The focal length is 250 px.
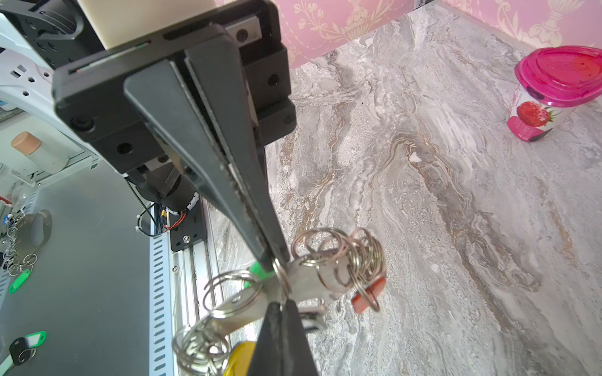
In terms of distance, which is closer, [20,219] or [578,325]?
[578,325]

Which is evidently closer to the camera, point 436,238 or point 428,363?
point 428,363

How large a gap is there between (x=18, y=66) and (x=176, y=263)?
1.132ft

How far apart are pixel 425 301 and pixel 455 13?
2.115 feet

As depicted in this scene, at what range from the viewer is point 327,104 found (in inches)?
22.51

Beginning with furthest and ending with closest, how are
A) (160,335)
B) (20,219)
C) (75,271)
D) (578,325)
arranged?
(20,219)
(75,271)
(160,335)
(578,325)

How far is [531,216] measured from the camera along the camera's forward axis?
0.39 m

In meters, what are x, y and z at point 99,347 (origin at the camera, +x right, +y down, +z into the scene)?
(-0.332, 0.244, 0.411)

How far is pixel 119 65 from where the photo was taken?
89 millimetres

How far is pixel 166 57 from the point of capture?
9.0 cm

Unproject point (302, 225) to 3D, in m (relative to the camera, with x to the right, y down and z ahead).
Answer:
(0.000, 0.059, 0.445)

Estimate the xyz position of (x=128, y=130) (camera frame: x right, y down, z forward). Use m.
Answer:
(-0.079, -0.025, 0.108)

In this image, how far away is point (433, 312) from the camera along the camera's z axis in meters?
0.35

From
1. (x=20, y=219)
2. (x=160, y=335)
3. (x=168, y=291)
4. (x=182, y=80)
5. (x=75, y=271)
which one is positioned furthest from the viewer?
(x=20, y=219)

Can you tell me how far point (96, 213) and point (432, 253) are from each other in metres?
0.68

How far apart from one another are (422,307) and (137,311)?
0.44m

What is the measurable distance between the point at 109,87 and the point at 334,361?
37.2cm

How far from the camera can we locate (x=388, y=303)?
36.7 centimetres

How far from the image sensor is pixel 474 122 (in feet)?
1.56

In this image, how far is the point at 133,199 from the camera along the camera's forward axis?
0.56m

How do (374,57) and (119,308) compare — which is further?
(374,57)

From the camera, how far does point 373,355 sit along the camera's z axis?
0.34 m

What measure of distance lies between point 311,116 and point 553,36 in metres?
0.48
